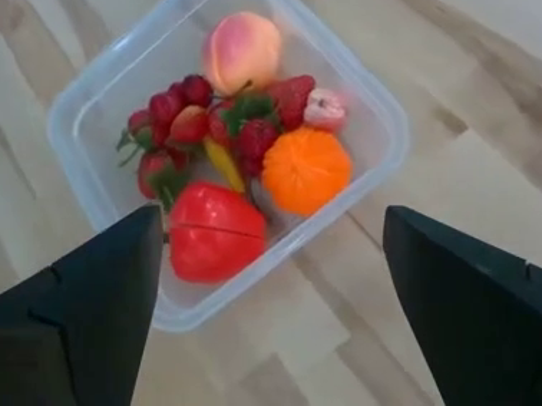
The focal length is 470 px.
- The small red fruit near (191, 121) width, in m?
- About 0.023 meters, judging by the image.
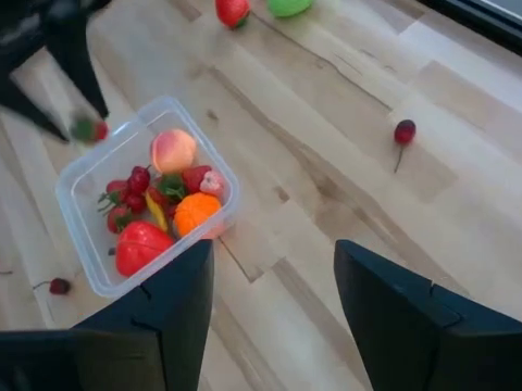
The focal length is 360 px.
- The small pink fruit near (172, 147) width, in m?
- About 0.051 meters, judging by the image.
